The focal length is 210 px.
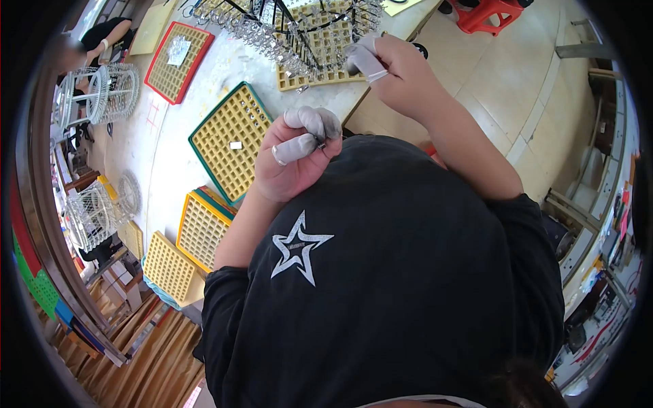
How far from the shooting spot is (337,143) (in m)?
0.18

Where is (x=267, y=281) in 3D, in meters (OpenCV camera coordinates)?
(-0.061, 0.075, 0.189)

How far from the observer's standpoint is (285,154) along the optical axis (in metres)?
0.17

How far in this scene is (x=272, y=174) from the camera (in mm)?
188

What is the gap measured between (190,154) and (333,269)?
0.66 meters

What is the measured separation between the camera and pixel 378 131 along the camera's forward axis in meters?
1.21

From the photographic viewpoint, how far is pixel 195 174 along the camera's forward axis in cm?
61.5

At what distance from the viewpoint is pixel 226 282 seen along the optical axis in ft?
0.82

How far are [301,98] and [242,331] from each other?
518mm

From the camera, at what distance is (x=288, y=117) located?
0.18 m

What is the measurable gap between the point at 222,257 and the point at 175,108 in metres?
0.61

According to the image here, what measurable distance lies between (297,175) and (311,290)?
12.1 centimetres

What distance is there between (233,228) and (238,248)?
0.098 feet

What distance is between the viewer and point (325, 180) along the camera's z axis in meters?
0.25

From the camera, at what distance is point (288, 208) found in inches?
9.17

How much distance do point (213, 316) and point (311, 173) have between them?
0.22m

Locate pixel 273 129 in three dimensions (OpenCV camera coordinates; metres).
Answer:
(-0.057, -0.076, 0.195)

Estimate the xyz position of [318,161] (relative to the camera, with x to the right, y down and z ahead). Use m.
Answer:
(-0.012, -0.047, 0.225)
